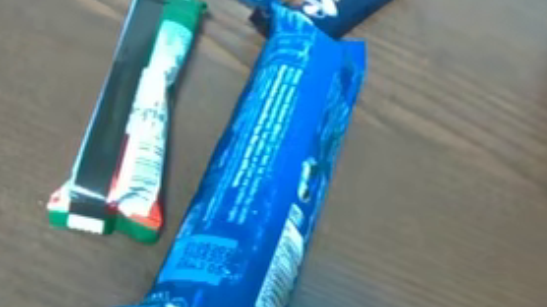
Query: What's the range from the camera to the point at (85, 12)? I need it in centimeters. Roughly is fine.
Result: around 30 cm
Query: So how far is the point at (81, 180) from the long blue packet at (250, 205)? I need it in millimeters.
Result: around 66 mm
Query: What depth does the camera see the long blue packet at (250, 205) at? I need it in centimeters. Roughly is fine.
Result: around 21 cm
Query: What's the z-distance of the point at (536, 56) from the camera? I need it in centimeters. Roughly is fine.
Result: around 40 cm
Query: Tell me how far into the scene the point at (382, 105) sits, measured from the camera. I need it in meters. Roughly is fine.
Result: around 0.33 m
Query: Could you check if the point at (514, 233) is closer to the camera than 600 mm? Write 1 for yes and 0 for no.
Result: 1
